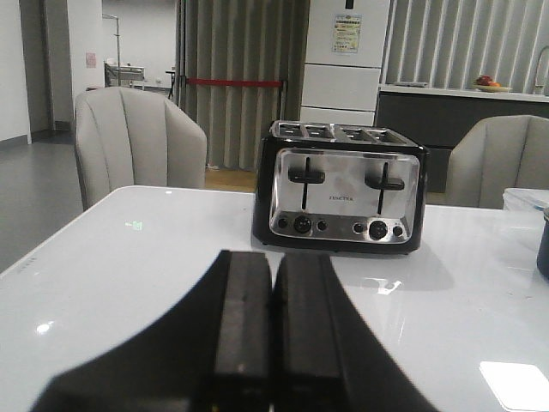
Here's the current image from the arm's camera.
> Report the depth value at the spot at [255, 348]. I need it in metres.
0.078 metres
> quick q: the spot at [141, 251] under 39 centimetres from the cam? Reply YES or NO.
NO
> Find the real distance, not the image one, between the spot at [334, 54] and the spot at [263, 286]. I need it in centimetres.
315.3 centimetres
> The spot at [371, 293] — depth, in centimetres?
54.4 centimetres
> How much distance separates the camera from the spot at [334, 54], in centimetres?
306.4 centimetres
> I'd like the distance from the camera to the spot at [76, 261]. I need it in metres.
0.579 metres
